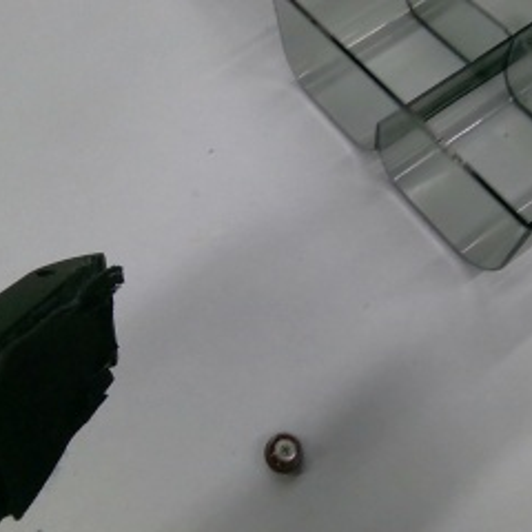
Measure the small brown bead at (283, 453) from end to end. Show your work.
True span ≈ 1.2 cm
Edge pixels: (283, 433), (283, 473)
Span in pixels = 473 − 433 = 40 px
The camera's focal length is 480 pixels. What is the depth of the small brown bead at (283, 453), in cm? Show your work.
Depth = focal length × true span ÷ span in pixels = 480 × 1.2 ÷ 40 = 14.4 cm
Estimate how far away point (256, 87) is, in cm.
20.6
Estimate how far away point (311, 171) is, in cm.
18.8
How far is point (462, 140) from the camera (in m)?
0.186
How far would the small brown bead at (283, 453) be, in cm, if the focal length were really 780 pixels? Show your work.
Depth = focal length × true span ÷ span in pixels = 780 × 1.2 ÷ 40 = 23.4 cm
